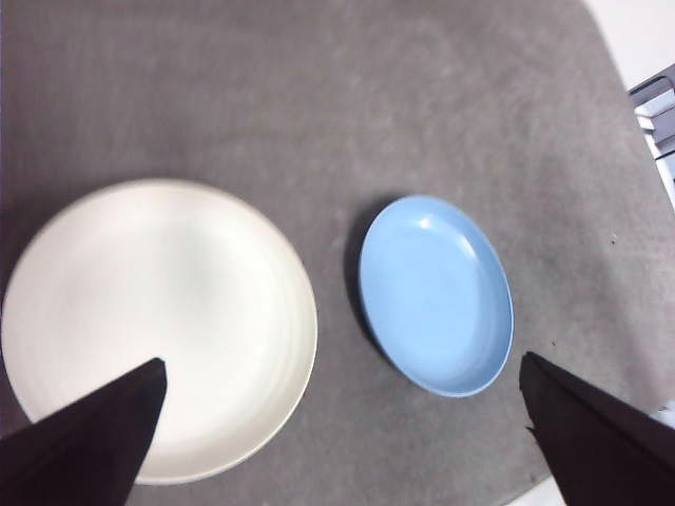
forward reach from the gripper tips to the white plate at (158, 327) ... 20 cm.
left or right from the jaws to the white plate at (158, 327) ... Left.
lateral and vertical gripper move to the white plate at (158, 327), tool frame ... Left 13 cm, then down 10 cm.
